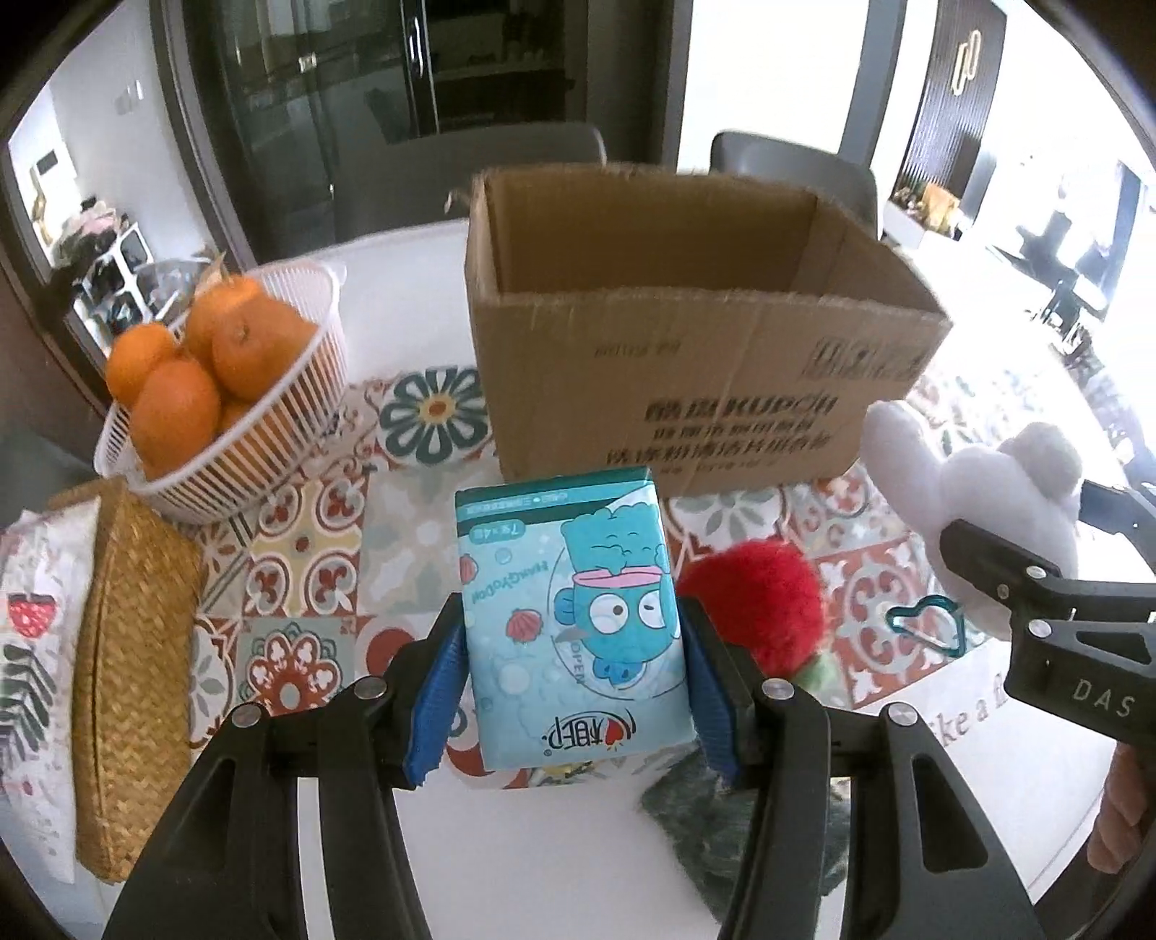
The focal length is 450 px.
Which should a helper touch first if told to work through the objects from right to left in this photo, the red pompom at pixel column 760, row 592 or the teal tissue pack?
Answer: the red pompom
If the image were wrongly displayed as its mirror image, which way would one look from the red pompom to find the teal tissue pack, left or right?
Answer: right
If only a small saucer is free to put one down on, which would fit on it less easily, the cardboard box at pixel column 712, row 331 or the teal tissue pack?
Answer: the cardboard box
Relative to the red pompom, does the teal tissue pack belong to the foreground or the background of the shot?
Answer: the foreground
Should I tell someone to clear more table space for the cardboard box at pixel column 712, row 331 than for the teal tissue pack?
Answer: yes
